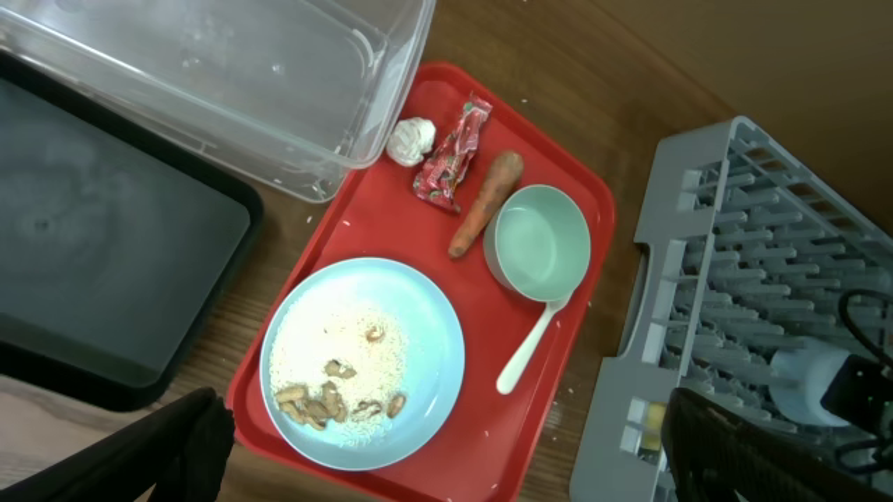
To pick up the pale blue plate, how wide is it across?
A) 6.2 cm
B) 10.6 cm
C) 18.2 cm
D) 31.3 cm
C) 18.2 cm
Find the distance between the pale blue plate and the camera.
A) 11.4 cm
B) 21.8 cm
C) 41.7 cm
C) 41.7 cm
